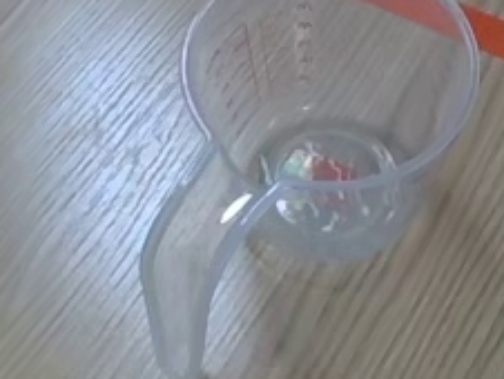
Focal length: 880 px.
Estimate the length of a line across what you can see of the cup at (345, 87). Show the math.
Physical size ≈ 12.0 cm
Opposite edges: (150, 229), (458, 5)
Size in the image = √((458 - 150)² + (229 - 5)²) = 381 px
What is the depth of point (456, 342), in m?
0.306
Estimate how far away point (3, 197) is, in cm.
35.9
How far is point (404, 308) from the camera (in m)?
0.314
